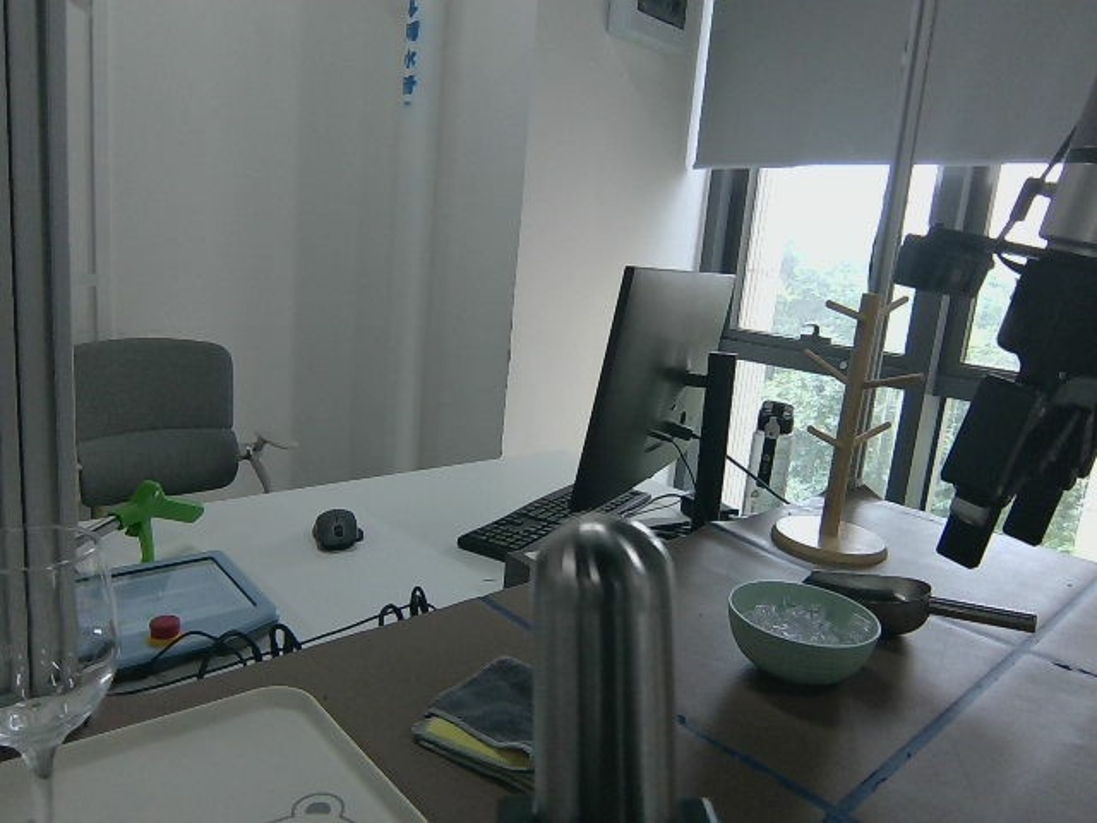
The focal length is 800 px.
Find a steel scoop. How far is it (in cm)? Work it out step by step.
Pixel: (900, 600)
Endpoints: (918, 626), (922, 581)
Size in the image = √((922 - 918)² + (626 - 581)²) = 45 px
True size ≈ 4.8 cm
Distance from the camera = focal length · true size / size in the image = 800 · 4.8 / 45 = 85.3 cm
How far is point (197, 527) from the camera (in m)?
1.18
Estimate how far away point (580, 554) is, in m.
0.10
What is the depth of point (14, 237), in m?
0.47
